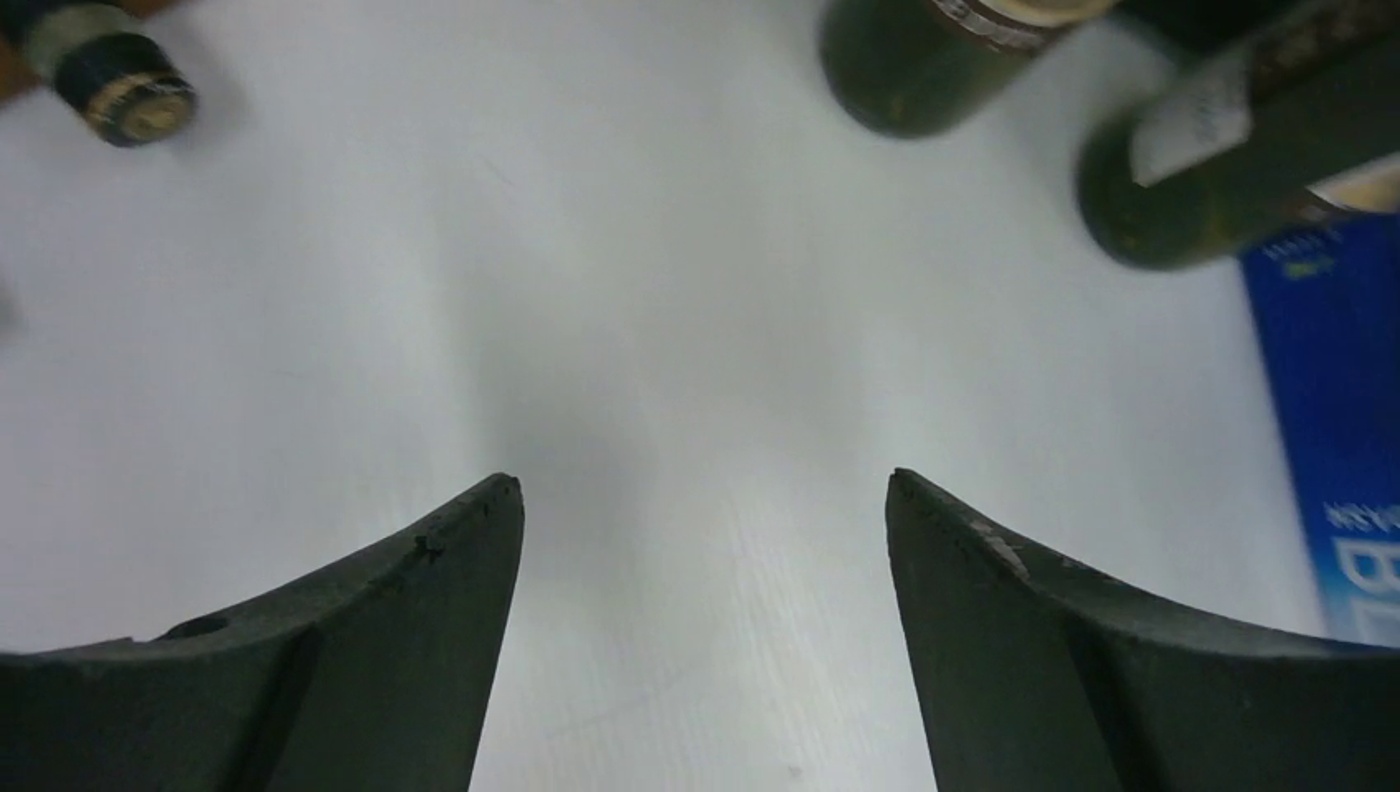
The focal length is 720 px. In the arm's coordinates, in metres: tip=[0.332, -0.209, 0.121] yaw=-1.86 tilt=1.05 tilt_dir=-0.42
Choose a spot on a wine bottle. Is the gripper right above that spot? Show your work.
Wine bottle: pixel (1257, 152)
Where the gripper would land: (637, 496)
Error right in the picture ≈ 0.192 m
Error up in the picture ≈ 0.110 m
Picture right, in the arm's axes = (cos(yaw), sin(yaw)) = (cos(-1.86), sin(-1.86)) = (-0.285, -0.958)
Picture up, in the arm's axes = (-sin(yaw), cos(yaw)) = (0.958, -0.285)
Move = error right × picture right + error up × picture up = 0.192 × (-0.285, -0.958) + 0.110 × (0.958, -0.285) = (0.051, -0.215) m
New position = tip + move = (0.332, -0.209) + (0.051, -0.215) = (0.383, -0.424) m
Distance to move = √(0.051² + (-0.215)²) = 0.221 m
Lined up (within 0.02 m)? 0.221 ≥ 0.02, so no
